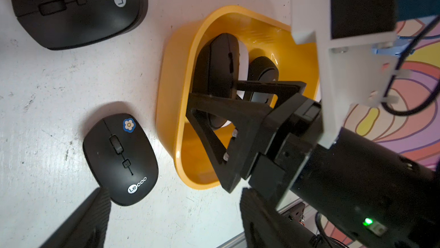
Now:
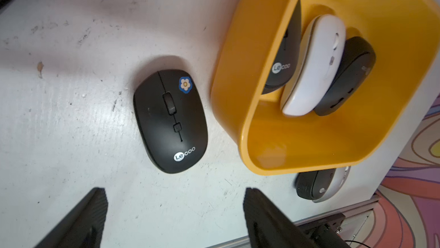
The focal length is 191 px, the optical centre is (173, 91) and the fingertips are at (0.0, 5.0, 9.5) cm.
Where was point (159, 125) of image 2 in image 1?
[109, 165]
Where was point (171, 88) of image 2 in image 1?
[116, 130]
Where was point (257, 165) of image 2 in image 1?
[196, 181]
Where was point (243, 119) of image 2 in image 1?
[175, 143]
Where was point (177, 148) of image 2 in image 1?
[129, 181]
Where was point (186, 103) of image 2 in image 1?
[132, 141]
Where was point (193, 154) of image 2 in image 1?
[145, 184]
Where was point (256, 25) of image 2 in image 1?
[175, 71]
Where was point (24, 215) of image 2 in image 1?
out of view
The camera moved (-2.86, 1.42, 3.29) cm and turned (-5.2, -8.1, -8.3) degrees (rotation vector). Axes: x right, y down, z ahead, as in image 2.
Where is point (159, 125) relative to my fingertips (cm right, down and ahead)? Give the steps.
In image 1: (109, 165)
Lens distortion: small
Without the rotation = (109, 165) rotated by (5.2, 8.1, 8.3) degrees = (131, 136)
Disparity in x = 131 − 159 = -28 px
Pixels from centre = 131 − 173 = -42 px
Depth = (focal length × move right − pixels from centre × move ahead) / disparity = (191 × (-2.86) − (-42) × 3.29) / (-28) = (-546.26 − (-138.18)) / (-28) = -408.08 / (-28) = 14.6 cm
Right of the camera = (x − centre x) × depth / focal length = (159 − 173) × 14.6 / 191 = -1.1 cm
Down from the camera = (y − centre y) × depth / focal length = (125 − 91) × 14.6 / 191 = 2.6 cm
From the fingertips = (right, down, depth) − fingertips = (-1.1, 2.6, 14.6) − (0.0, 5.0, 9.5) = (-1.1, -2.4, 5.1) cm
Between the fingers? no
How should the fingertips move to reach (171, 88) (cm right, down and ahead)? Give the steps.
In image 1: (116, 130)
Lens distortion: small
Without the rotation = (116, 130) rotated by (5.2, 8.1, 8.3) degrees = (141, 105)
Disparity in x = 141 − 171 = -30 px
Pixels from centre = 141 − 173 = -32 px
Depth = (focal length × move right − pixels from centre × move ahead) / disparity = (191 × (-2.86) − (-32) × 3.29) / (-30) = (-546.26 − (-105.28)) / (-30) = -440.98 / (-30) = 14.7 cm
Right of the camera = (x − centre x) × depth / focal length = (171 − 173) × 14.7 / 191 = -0.2 cm
Down from the camera = (y − centre y) × depth / focal length = (88 − 91) × 14.7 / 191 = -0.2 cm
From the fingertips = (right, down, depth) − fingertips = (-0.2, -0.2, 14.7) − (0.0, 5.0, 9.5) = (-0.2, -5.2, 5.2) cm
Between the fingers? no
